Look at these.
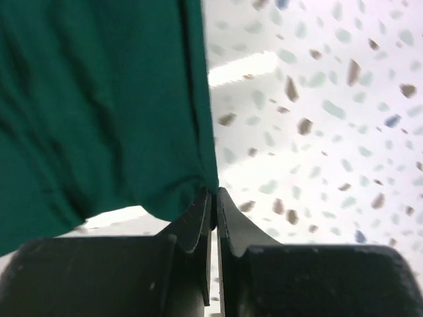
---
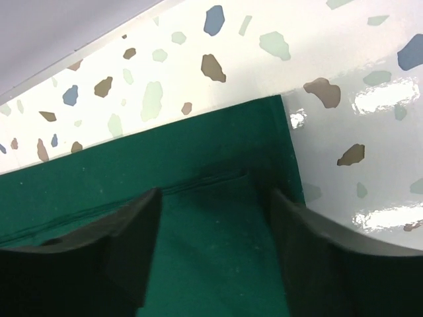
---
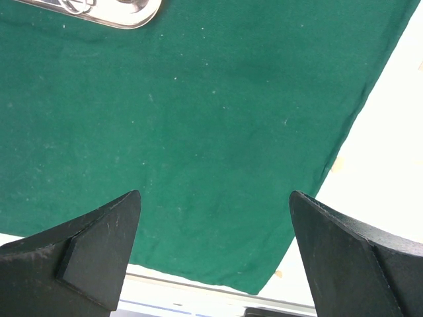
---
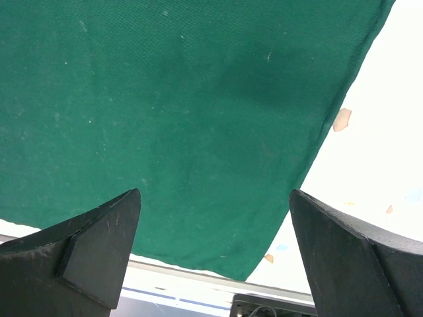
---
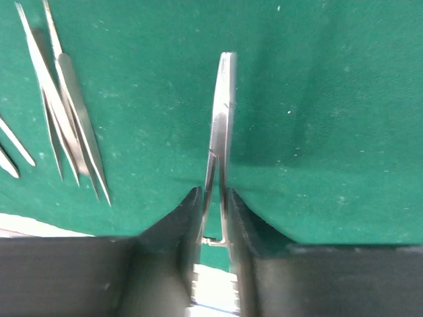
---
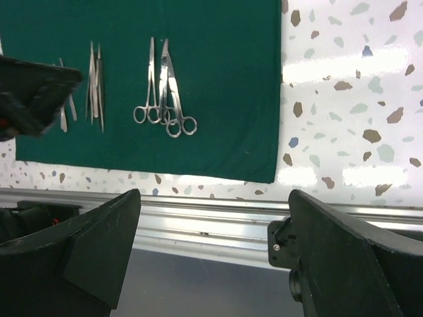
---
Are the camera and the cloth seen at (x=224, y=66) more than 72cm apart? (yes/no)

No

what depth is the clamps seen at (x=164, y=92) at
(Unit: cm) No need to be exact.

From the viewpoint of this photo, the clamps seen at (x=164, y=92) are 42cm away.

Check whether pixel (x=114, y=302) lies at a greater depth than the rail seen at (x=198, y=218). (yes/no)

No

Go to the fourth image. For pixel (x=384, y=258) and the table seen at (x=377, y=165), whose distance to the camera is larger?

Comparing how far pixel (x=384, y=258) and the table seen at (x=377, y=165) are from the camera, the farther is the table seen at (x=377, y=165).

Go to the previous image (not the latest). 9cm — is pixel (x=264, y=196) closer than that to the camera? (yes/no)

No

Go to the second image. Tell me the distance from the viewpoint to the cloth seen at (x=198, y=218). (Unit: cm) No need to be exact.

The cloth seen at (x=198, y=218) is at a depth of 17cm.

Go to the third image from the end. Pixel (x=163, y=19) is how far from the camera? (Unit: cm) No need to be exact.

The picture puts pixel (x=163, y=19) at a depth of 17cm.

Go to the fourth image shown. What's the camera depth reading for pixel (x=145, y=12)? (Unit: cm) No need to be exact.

Relative to the camera, pixel (x=145, y=12) sits at a depth of 17cm.

